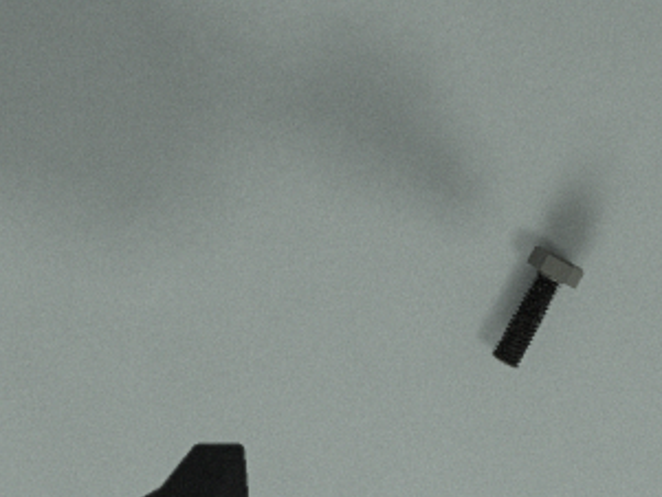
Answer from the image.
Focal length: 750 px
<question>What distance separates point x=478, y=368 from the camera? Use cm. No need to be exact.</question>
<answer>20 cm.</answer>
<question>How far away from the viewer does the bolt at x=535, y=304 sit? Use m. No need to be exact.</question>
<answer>0.18 m.</answer>
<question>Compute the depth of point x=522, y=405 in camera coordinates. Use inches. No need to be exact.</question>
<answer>8 in.</answer>
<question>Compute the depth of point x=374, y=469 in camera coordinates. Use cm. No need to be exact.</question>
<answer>20 cm.</answer>
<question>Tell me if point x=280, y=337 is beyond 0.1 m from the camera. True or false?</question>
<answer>True.</answer>
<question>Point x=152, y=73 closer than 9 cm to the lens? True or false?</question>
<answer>False.</answer>
